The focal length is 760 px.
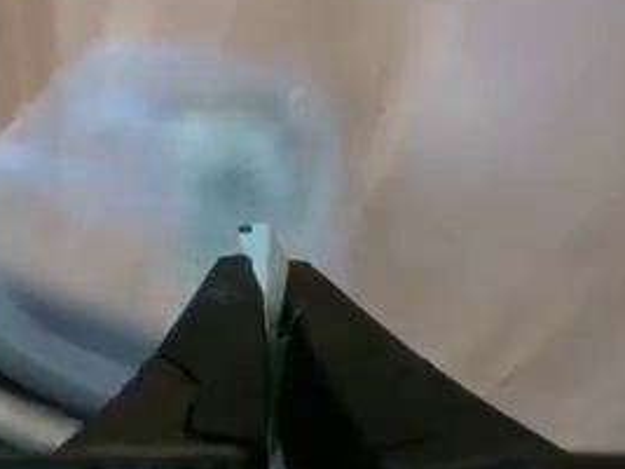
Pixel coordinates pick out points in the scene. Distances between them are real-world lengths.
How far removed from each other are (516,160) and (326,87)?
43 mm

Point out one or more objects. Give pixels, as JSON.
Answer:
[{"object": "packet", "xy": [258, 249]}]

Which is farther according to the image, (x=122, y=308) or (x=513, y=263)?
(x=122, y=308)

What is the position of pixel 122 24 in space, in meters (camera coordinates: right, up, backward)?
(-0.043, 0.048, -0.166)

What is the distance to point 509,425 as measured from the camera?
68mm

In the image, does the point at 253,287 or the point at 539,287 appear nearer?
the point at 253,287

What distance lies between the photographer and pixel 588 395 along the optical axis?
231mm

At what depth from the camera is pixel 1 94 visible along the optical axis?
197 millimetres

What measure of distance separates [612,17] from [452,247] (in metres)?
0.074

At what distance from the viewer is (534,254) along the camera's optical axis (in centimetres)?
19.1

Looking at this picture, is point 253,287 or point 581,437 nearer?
point 253,287

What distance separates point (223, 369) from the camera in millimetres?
73

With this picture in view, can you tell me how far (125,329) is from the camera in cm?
26.8

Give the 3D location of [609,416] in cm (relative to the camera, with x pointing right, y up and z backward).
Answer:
(8.4, -5.1, -23.6)

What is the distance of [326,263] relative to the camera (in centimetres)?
21.7

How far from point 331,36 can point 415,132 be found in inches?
1.18

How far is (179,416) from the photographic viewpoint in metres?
0.064
